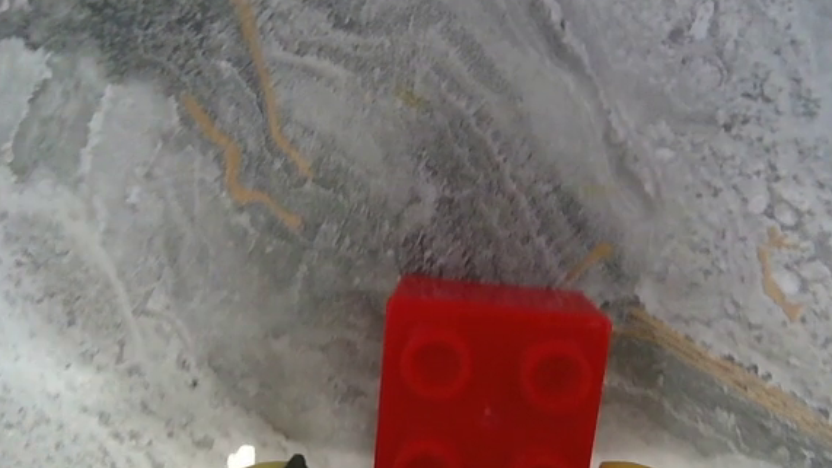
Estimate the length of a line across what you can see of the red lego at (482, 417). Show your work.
Real size: about 3.1 cm
Opposite edges: (379, 407), (595, 429)
Size in pixels = sqrt((595 - 379)^2 + (429 - 407)^2) = 217 px
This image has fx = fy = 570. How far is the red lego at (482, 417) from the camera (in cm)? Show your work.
Depth = focal length * real size / size in pixels = 570 * 3.1 / 217 = 8.1 cm
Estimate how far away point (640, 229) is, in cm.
9.5
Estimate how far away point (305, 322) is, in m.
0.100
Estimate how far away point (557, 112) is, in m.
0.093
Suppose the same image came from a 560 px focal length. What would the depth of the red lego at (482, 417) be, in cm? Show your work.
Depth = focal length * real size / size in pixels = 560 * 3.1 / 217 = 8.0 cm
